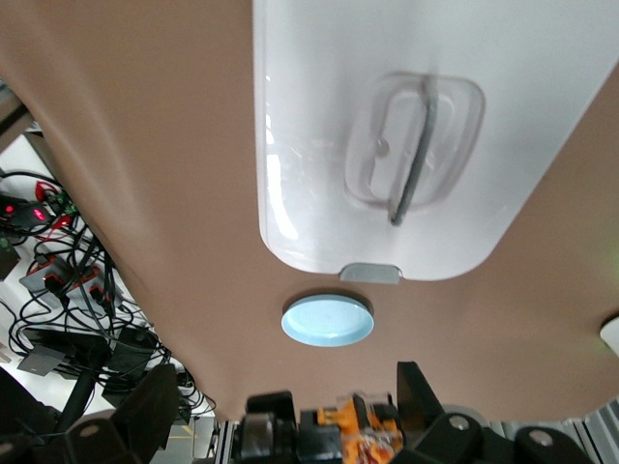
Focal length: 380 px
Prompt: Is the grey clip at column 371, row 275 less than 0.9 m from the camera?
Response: Yes

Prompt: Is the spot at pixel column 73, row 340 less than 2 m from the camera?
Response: Yes

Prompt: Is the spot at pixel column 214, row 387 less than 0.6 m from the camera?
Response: No

